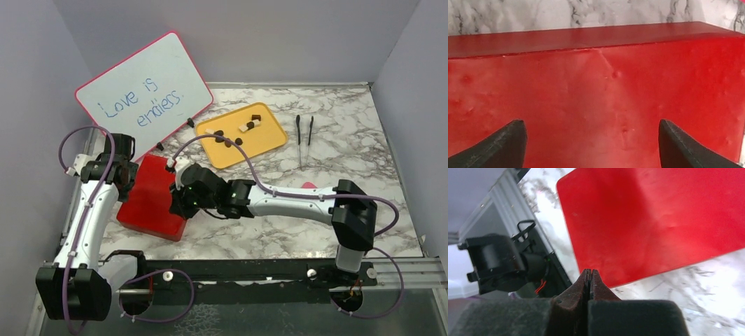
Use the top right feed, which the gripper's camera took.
Query: What's the range from the camera to the red lid located at [586, 82]? Answer in centimeters. Digits only.
Result: 21.3
Query: Along the optical axis, what's the offset from the surface at [519, 163] to the surface at [609, 129]? Answer in centimeters. Digits only.
Result: 9.8
Query: Which is closest to the camera between the surface at [727, 26] and the surface at [607, 92]?
Result: surface at [607, 92]
Query: Given the surface at [473, 12] and the surface at [668, 11], return the one closer to the camera.
Result: surface at [473, 12]
Query: The surface at [702, 2] is how far from the camera? Answer in centimeters. Digits only.
Result: 29.1
Query: Quick check: how far is the red lid located at [586, 82] from the surface at [609, 129]? Answer in centimeters. Digits only.
Result: 4.1
